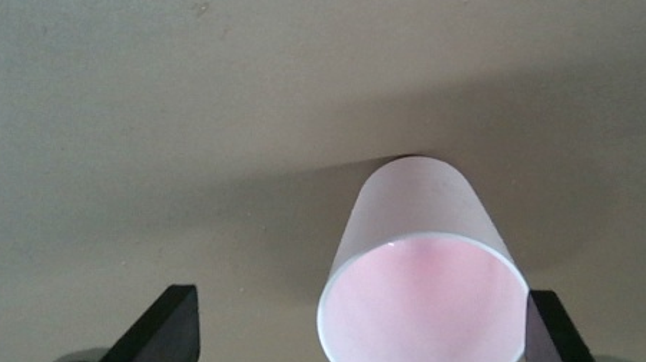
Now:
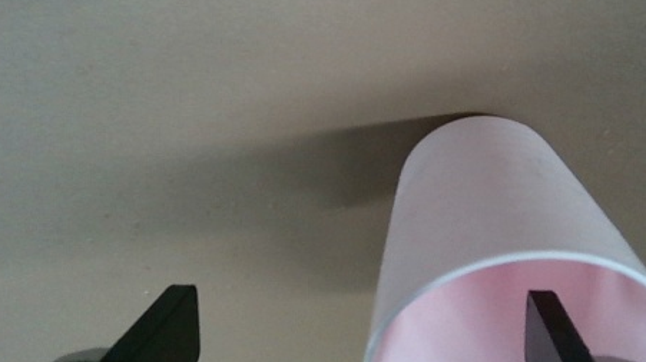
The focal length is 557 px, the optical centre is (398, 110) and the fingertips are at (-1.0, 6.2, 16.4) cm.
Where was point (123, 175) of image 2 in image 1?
[139, 203]
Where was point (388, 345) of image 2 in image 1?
[336, 312]
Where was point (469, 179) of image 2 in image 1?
[394, 197]
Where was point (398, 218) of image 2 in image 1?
[348, 229]
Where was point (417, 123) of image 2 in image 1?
[369, 163]
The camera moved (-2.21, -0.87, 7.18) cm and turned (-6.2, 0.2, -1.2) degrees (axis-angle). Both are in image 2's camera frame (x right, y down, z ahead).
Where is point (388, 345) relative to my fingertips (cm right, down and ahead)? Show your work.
Match in image 1: (336, 312)
Lens distortion: small
Corrected for the turn = (336, 312) rotated by (6.2, -0.2, 1.2) degrees = (333, 245)
Shift in y = 245 - 345 = -100 px
Pixels from centre = 245 - 110 = 135 px
Depth = (focal length · move down - pixels from centre · move ahead) / shift = (557 · (-0.87) - 135 · 7.18) / (-100) = (-484.59 - 969.3) / (-100) = -1453.89 / (-100) = 14.5 cm
Right of the camera = (x - centre x) · depth / focal length = (388 - 398) · 14.5 / 557 = -0.3 cm
Down from the camera = (y - centre y) · depth / focal length = (345 - 110) · 14.5 / 557 = 6.1 cm
Offset = (right, down, depth) - fingertips = (-0.3, 6.1, 14.5) - (-1.0, 6.2, 16.4) = (0.7, -0.1, -1.9) cm
Is that point where the fingertips would close? yes
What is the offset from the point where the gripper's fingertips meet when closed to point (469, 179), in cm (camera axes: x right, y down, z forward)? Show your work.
Match in image 1: (394, 197)
Lens distortion: small
Corrected for the turn = (394, 197) rotated by (6.2, -0.2, 1.2) degrees = (391, 136)
Shift in x = 391 - 469 = -78 px
Pixels from centre = 391 - 398 = -7 px
Depth = (focal length · move right - pixels from centre · move ahead) / shift = (557 · (-2.21) - (-7) · 7.18) / (-78) = (-1230.97 - (-50.26)) / (-78) = -1180.71 / (-78) = 15.1 cm
Right of the camera = (x - centre x) · depth / focal length = (469 - 398) · 15.1 / 557 = 1.9 cm
Down from the camera = (y - centre y) · depth / focal length = (179 - 110) · 15.1 / 557 = 1.9 cm
Offset = (right, down, depth) - fingertips = (1.9, 1.9, 15.1) - (-1.0, 6.2, 16.4) = (2.9, -4.3, -1.3) cm
Is that point where the fingertips would close? no
